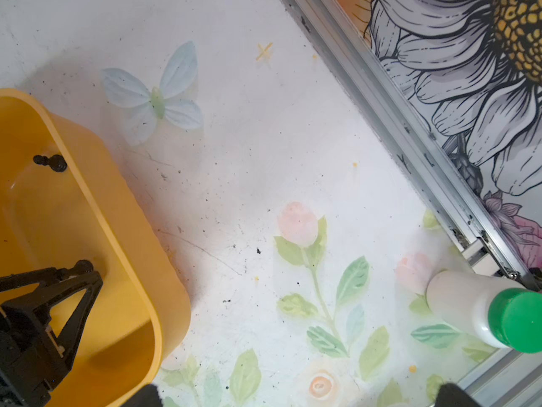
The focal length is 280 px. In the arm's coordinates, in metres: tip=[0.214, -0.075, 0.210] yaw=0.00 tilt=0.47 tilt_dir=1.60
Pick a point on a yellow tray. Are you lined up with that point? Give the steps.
Yellow tray: at (47, 219)
Going straight down, the gripper lands at: (298, 290)
Offset right in the image: about -0.261 m
Offset up in the image: about 0.072 m
Image right, in the arm's axes = (cos(yaw), sin(yaw)) = (cos(0.00), sin(0.00)) = (1.000, 0.000)
Image up, in the arm's axes = (-sin(yaw), cos(yaw)) = (0.000, 1.000)
Move = offset right * image right + offset up * image up = -0.261 * (1.000, 0.000) + 0.072 * (0.000, 1.000) = (-0.261, 0.072) m
New position = tip + move = (0.214, -0.075) + (-0.261, 0.072) = (-0.047, -0.003) m
Length of the move = sqrt((-0.261)^2 + 0.072^2) = 0.271 m
Lined up (within 0.02 m)? 0.271 >= 0.02, so no
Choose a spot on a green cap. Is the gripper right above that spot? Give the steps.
Green cap: at (523, 315)
Going straight down, the gripper lands at: (298, 290)
Offset right in the image: about 0.154 m
Offset up in the image: about 0.002 m
Image right, in the arm's axes = (cos(yaw), sin(yaw)) = (cos(0.00), sin(0.00)) = (1.000, 0.000)
Image up, in the arm's axes = (-sin(yaw), cos(yaw)) = (0.000, 1.000)
Move = offset right * image right + offset up * image up = 0.154 * (1.000, 0.000) + 0.002 * (0.000, 1.000) = (0.154, 0.002) m
New position = tip + move = (0.214, -0.075) + (0.154, 0.002) = (0.368, -0.073) m
Length of the move = sqrt(0.154^2 + 0.002^2) = 0.154 m
Lined up (within 0.02 m)? 0.154 >= 0.02, so no
